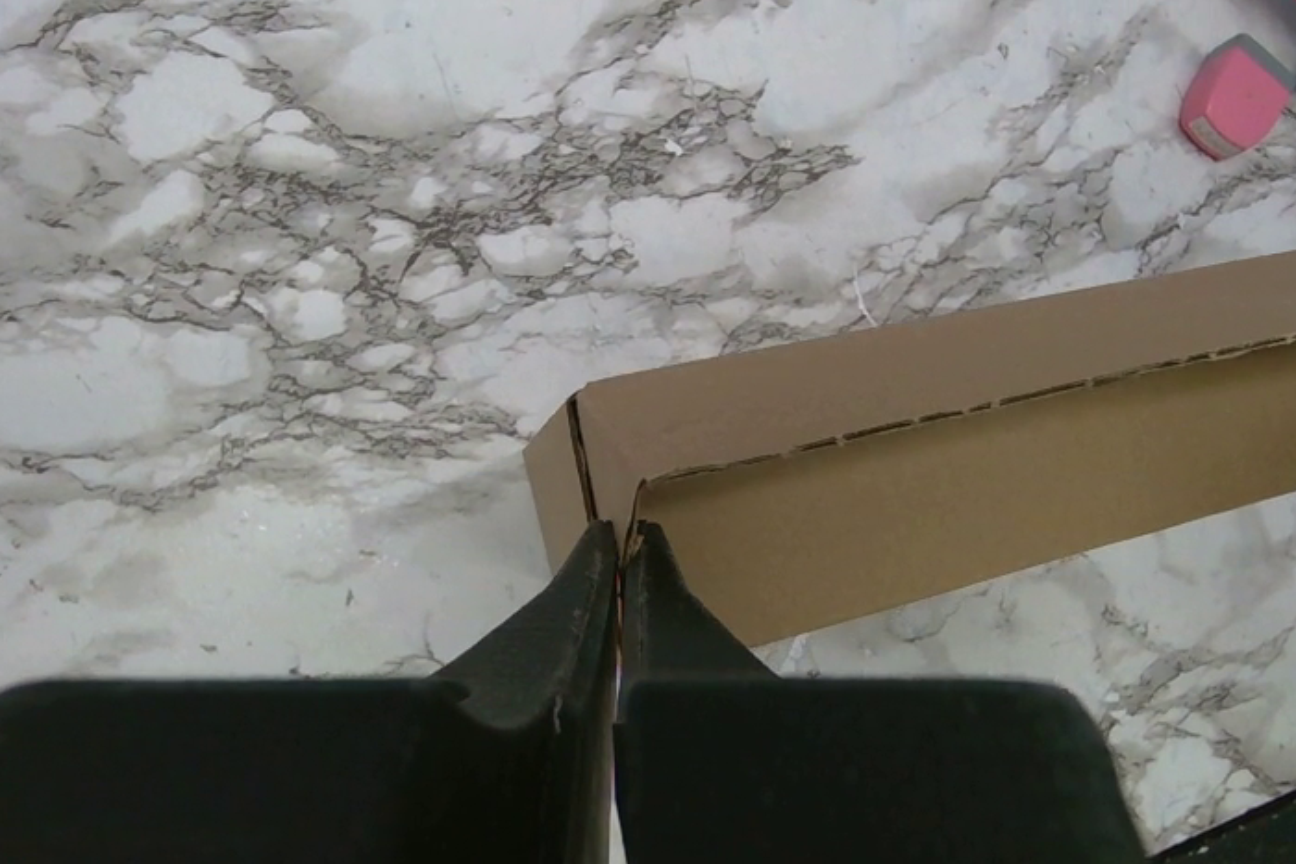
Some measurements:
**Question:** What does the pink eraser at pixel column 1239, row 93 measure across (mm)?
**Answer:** About 48 mm across.

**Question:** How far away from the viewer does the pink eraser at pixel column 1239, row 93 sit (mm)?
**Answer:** I'd estimate 412 mm.

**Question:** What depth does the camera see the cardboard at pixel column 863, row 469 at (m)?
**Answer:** 0.191 m from the camera.

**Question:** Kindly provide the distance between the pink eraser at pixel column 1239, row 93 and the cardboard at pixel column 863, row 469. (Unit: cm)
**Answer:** Around 38.3 cm.

